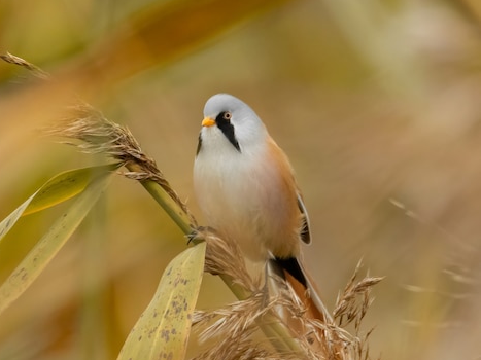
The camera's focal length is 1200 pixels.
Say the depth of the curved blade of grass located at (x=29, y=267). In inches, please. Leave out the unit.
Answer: 18.9
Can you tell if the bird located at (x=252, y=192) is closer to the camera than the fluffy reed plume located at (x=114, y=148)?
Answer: No.
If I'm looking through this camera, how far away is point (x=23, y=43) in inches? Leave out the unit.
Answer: 29.7
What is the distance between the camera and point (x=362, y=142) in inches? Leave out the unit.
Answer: 23.6
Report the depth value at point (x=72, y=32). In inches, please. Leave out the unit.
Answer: 28.2
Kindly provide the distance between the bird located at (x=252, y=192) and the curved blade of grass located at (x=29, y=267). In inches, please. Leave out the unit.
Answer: 7.0
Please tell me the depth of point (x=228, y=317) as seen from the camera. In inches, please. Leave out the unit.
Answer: 19.6
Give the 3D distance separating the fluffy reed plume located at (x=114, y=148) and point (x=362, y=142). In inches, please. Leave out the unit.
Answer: 6.1
